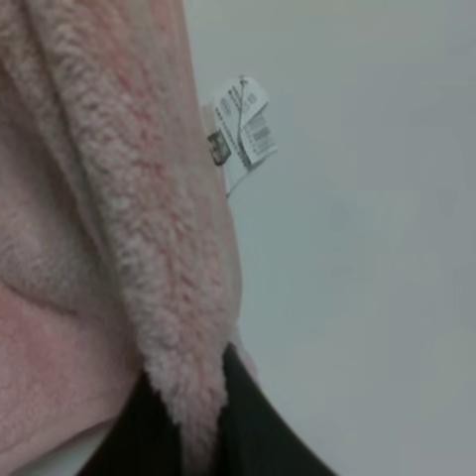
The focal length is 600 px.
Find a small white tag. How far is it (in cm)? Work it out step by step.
Pixel: (240, 134)
Endpoints: (228, 80), (251, 170)
Apparent size = sqrt((251 - 228)**2 + (170 - 80)**2) = 93 px
Actual size ~ 3.0 cm
Depth = focal length * actual size / apparent size = 600 * 3.0 / 93 = 19.4 cm
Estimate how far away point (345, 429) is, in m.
0.228
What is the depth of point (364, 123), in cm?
20.8
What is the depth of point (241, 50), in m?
0.191
